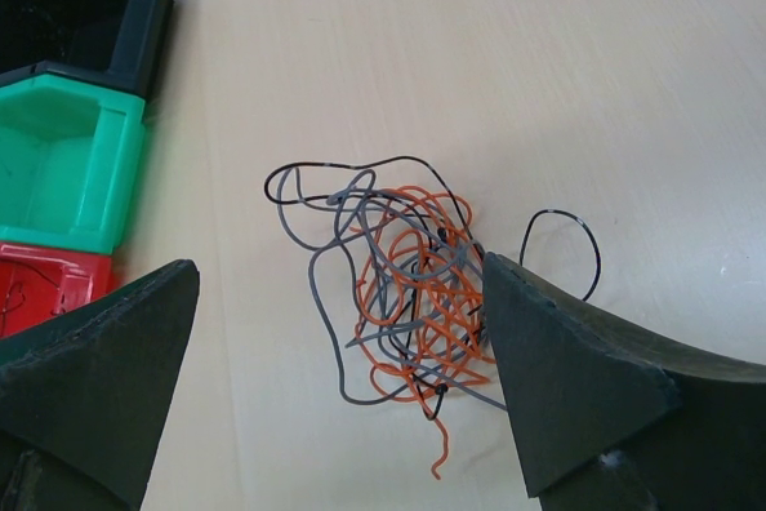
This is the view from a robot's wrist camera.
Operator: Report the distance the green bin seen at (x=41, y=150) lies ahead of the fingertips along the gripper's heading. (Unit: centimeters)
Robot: 26.6 cm.
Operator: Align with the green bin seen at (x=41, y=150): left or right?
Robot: Left.
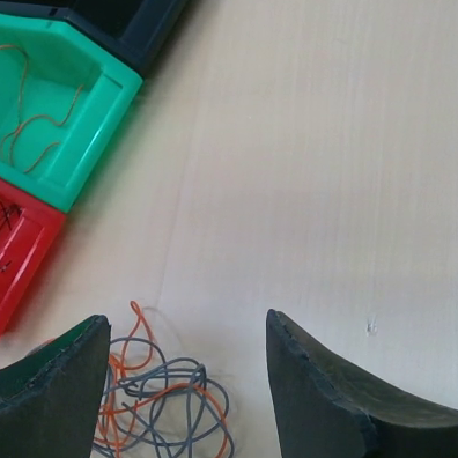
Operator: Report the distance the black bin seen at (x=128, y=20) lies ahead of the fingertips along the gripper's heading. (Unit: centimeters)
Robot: 28.9 cm.
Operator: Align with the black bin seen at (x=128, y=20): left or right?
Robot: Left.
